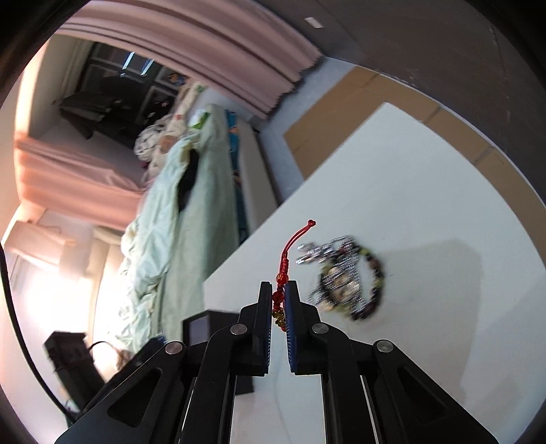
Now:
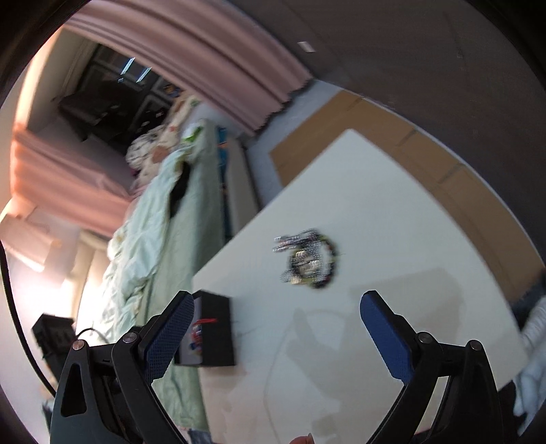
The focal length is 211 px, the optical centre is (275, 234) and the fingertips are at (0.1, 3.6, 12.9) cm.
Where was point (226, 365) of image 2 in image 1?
[245, 393]
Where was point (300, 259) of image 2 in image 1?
[333, 280]
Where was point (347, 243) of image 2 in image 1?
[394, 259]
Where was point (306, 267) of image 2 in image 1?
[342, 292]
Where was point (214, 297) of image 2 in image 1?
[224, 317]
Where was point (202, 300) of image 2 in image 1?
[210, 320]
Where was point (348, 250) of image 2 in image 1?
[397, 269]
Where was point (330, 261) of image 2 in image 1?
[374, 285]
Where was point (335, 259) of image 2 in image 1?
[380, 282]
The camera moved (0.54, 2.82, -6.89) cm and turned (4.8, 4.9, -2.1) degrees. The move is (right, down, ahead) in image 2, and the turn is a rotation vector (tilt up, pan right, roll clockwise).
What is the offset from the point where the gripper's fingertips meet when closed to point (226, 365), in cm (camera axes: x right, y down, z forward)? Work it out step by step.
Same point in image 1: (245, 393)
Lens distortion: too large to triangulate
Estimated depth ≈ 25.5 cm
Right of the camera ≈ -7.1 cm
Down from the camera ≈ 18.9 cm
From the fingertips = (right, down, depth) - fingertips = (-7.1, 18.9, 25.5) - (0.1, 3.6, 12.9) = (-7.2, 15.3, 12.6) cm
Would the fingertips close on that exact spot? no
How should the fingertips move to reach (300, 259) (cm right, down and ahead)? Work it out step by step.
Same point in image 1: (333, 280)
Lens distortion: small
Corrected for the turn = (333, 280) rotated by (-4.8, -4.9, 2.1) degrees = (313, 300)
Parallax in y = 300 - 259 = 41 px
Pixels from centre = 300 - 234 = 66 px
Depth = (focal length · move down - pixels from centre · move ahead) / parallax = (211 · 2.82 - 66 · (-6.89)) / 41 = (595.02 - (-454.74)) / 41 = 1049.76 / 41 = 25.6 cm
Right of the camera = (x - centre x) · depth / focal length = (300 - 275) · 25.6 / 211 = 3.0 cm
Down from the camera = (y - centre y) · depth / focal length = (259 - 234) · 25.6 / 211 = 3.0 cm
From the fingertips = (right, down, depth) - fingertips = (3.0, 3.0, 25.6) - (0.1, 3.6, 12.9) = (2.9, -0.6, 12.7) cm
Would the fingertips close on that exact spot? no
